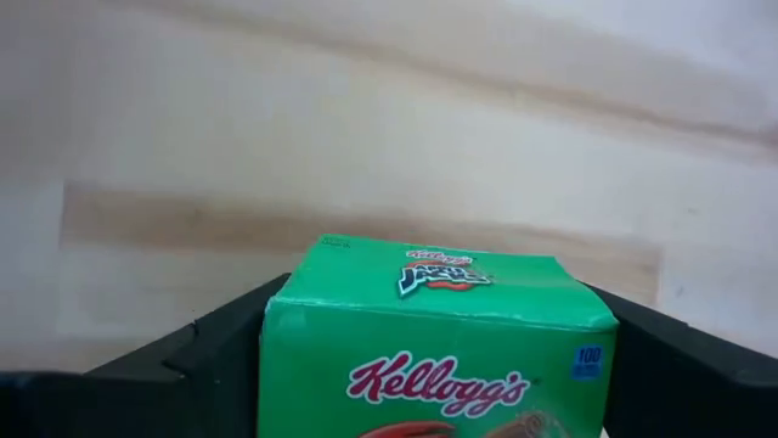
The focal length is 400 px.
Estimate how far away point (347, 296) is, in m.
0.08
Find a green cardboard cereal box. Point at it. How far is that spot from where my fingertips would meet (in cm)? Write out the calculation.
Where the fingertips would meet: at (429, 291), depth ≈ 11.0 cm
Green cardboard cereal box: at (430, 341), depth ≈ 7.5 cm
Ahead = object depth - fingertip depth = 7.5 - 11.0 = -3.5 cm
Right of the fingertips ≈ -0.3 cm
Down from the fingertips ≈ 0.3 cm
Total distance = √(ahead² + right² + down²) = √((-3.5)² + (-0.3)² + 0.3²) = 3.5 cm
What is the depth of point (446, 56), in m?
0.15
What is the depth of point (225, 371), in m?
0.07
